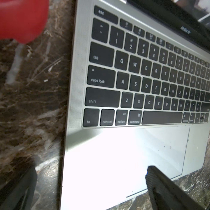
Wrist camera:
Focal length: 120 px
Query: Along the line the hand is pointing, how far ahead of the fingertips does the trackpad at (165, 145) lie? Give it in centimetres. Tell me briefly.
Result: 7.1 centimetres along the approach axis.
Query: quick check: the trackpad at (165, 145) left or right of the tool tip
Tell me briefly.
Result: Confirmed: right.
